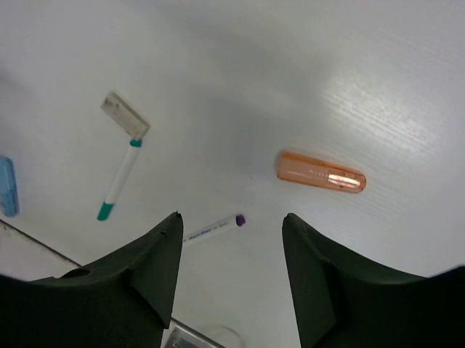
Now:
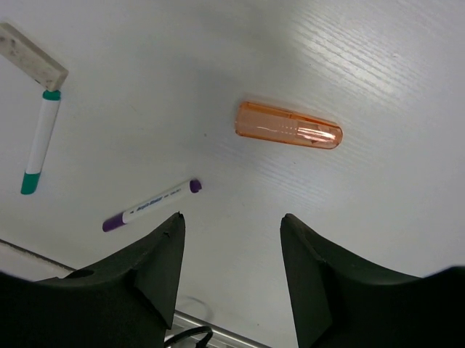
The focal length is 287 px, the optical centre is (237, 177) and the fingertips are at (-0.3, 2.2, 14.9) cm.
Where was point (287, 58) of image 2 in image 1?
[319, 120]
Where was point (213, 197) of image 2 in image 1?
[255, 231]
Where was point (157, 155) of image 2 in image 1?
[211, 193]
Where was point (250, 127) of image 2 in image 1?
[288, 173]
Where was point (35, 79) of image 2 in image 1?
[127, 131]
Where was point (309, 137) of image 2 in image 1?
[338, 183]
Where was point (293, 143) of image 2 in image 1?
[324, 187]
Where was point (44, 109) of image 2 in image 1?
[129, 154]
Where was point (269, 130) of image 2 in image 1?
[304, 176]
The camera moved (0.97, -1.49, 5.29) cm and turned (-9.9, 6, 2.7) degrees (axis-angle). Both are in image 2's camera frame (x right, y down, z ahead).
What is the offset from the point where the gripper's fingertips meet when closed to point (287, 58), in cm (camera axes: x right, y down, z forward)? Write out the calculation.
Same point in image 1: (319, 120)
Lens distortion: small
Without the rotation = (319, 120) rotated by (9.9, -6, -2.7) degrees = (287, 65)
Parallax in y = 65 - 58 = 7 px, too small to triangulate
Depth by eye ≈ 20.9 cm
Right of the camera = (x - centre x) · depth / focal length = (287 - 237) · 20.9 / 287 = 3.6 cm
Down from the camera = (y - centre y) · depth / focal length = (58 - 177) · 20.9 / 287 = -8.7 cm
From the fingertips = (right, down, depth) - fingertips = (3.6, -8.7, 20.9) - (-0.3, 2.2, 14.9) = (3.9, -10.9, 6.0) cm
Between the fingers? no
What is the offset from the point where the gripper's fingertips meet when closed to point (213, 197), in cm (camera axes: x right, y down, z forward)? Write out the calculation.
Same point in image 1: (255, 231)
Lens distortion: small
Without the rotation = (255, 231) rotated by (9.9, -6, -2.7) degrees = (226, 181)
Parallax in y = 181 - 197 = -16 px
Pixels from centre = 181 - 177 = 4 px
Depth = (focal length · move down - pixels from centre · move ahead) / parallax = (287 · (-1.49) - 4 · 5.29) / (-16) = (-427.63 - 21.16) / (-16) = -448.79 / (-16) = 28.0 cm
Right of the camera = (x - centre x) · depth / focal length = (213 - 237) · 28.0 / 287 = -2.3 cm
Down from the camera = (y - centre y) · depth / focal length = (197 - 177) · 28.0 / 287 = 2.0 cm
From the fingertips = (right, down, depth) - fingertips = (-2.3, 2.0, 28.0) - (-0.3, 2.2, 14.9) = (-2.0, -0.2, 13.1) cm
Between the fingers? no
